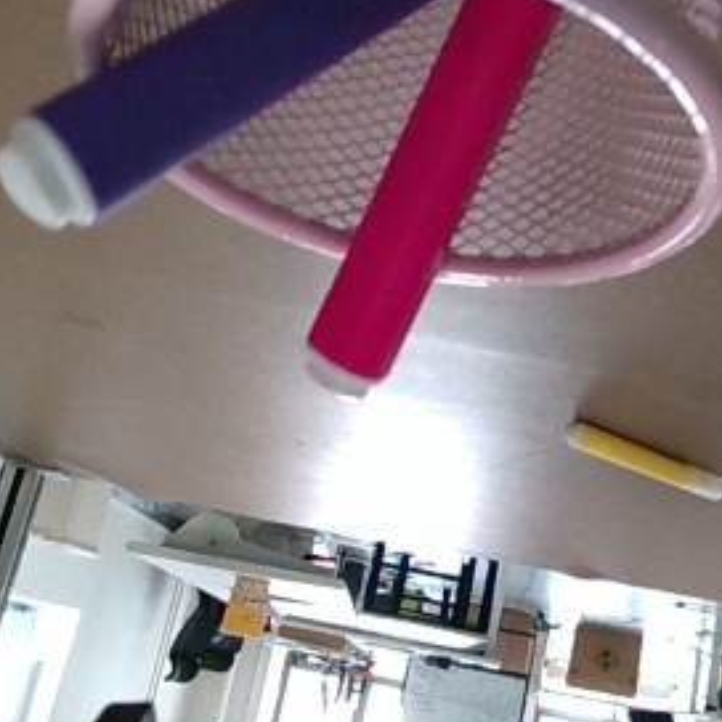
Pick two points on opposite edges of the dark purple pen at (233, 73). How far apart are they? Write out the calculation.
True size ≈ 1.3 cm
Edges: (201, 20), (257, 113)
Size in pixels = √((257 - 201)² + (113 - 20)²) = 109 px
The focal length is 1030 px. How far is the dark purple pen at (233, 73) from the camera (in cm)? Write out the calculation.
Distance from the camera = focal length · true size / size in pixels = 1030 · 1.3 / 109 = 12.3 cm
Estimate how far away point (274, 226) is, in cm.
17.4
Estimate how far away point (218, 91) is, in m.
0.128
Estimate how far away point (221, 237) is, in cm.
42.9
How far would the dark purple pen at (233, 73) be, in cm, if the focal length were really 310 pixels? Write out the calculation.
Distance from the camera = focal length · true size / size in pixels = 310 · 1.3 / 109 = 3.7 cm
